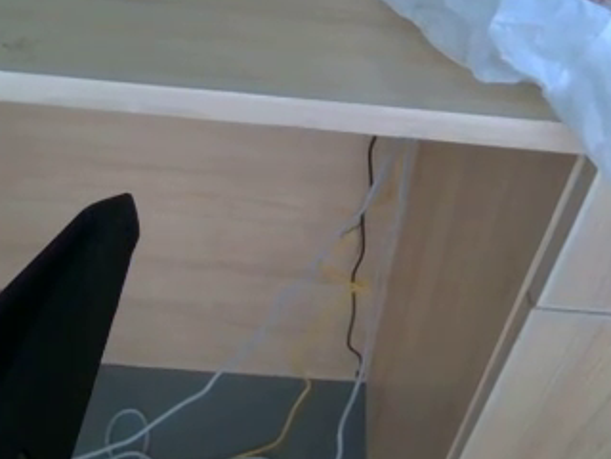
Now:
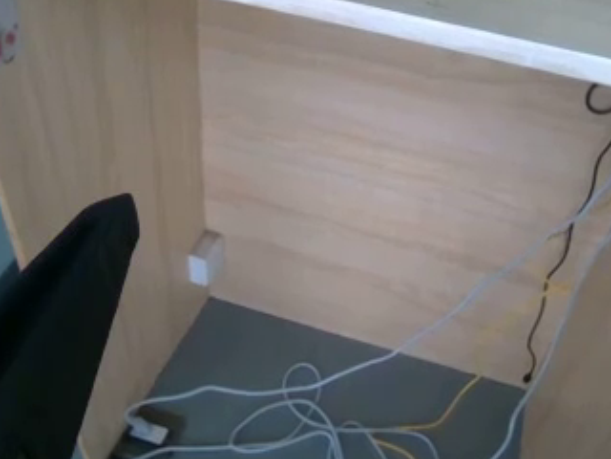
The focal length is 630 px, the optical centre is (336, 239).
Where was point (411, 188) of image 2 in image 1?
[191, 207]
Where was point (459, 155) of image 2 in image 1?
[231, 166]
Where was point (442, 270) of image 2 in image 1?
[248, 285]
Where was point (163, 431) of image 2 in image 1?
out of view
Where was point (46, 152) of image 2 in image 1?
out of view
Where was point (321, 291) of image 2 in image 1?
[130, 328]
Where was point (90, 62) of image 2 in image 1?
out of view
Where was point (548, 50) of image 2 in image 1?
[149, 92]
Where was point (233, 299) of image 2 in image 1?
hidden
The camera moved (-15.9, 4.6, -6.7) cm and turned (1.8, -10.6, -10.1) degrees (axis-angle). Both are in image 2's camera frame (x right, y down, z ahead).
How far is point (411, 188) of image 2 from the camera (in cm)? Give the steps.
Same point in image 1: (191, 207)
Lens distortion: small
Corrected for the turn = (191, 207) rotated by (-1.8, 10.6, 10.1) degrees = (315, 213)
Shift in x = 315 - 411 = -96 px
Pixels from centre = 315 - 336 = -21 px
Depth = (focal length * move right - pixels from centre * move ahead) / shift = (630 * (-15.9) - (-21) * (-6.7)) / (-96) = (-10017 - 140.7) / (-96) = -10157.7 / (-96) = 105.8 cm
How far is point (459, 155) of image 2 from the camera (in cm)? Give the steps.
Same point in image 1: (231, 166)
Lens distortion: small
Corrected for the turn = (231, 166) rotated by (-1.8, 10.6, 10.1) degrees = (361, 180)
Shift in x = 361 - 459 = -98 px
Pixels from centre = 361 - 336 = 25 px
Depth = (focal length * move right - pixels from centre * move ahead) / shift = (630 * (-15.9) - 25 * (-6.7)) / (-98) = (-10017 - (-167.5)) / (-98) = -9849.5 / (-98) = 100.5 cm
